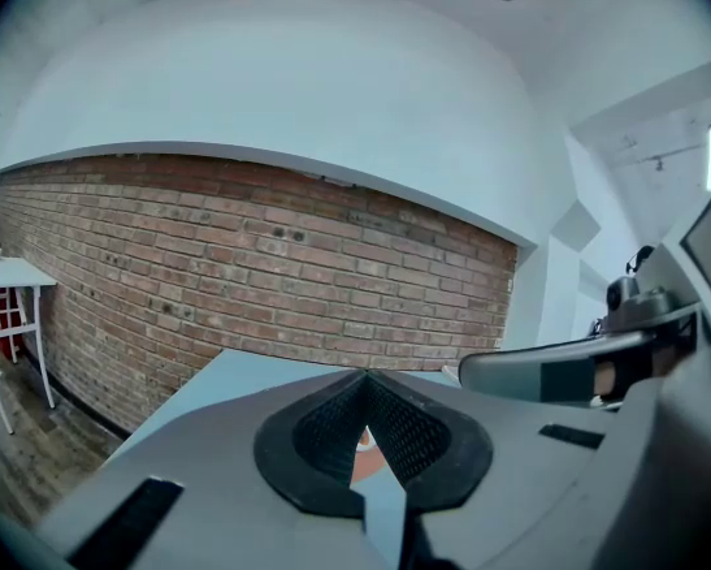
What's the range from the camera to the point at (443, 173)? Report lengths in mm.
599
Distance of the point at (180, 299) from the lens? Report lengths in mm.
575
Looking at this photo, what's the depth of the point at (289, 302)? Report lengths in mm.
656
What is the distance between the camera and the point at (263, 350)? Report lengths in mm.
644
How much further away from here is the point at (365, 359) than the point at (242, 138)? Report lengths in mm.
249
How far does the point at (180, 299) sit from the point at (242, 138)? Report lengths in mm.
586
